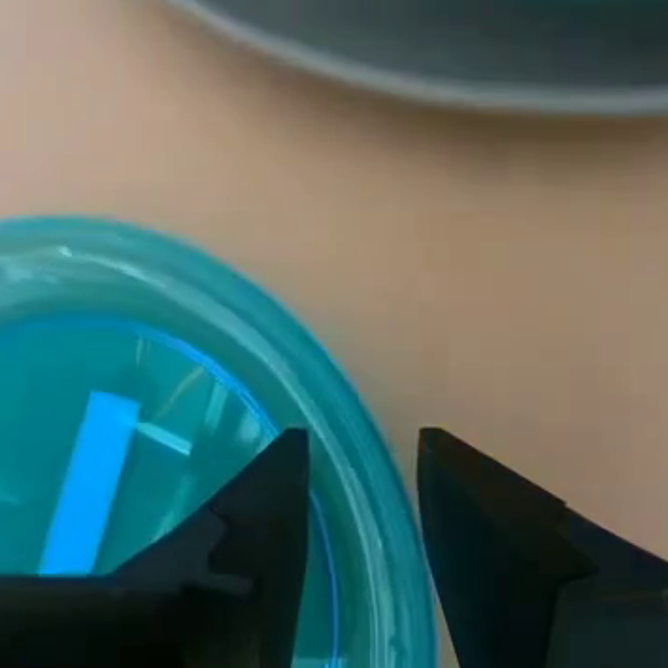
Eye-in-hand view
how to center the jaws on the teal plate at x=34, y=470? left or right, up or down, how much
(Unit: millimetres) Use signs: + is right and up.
(-67, -13)
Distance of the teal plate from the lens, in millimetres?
128
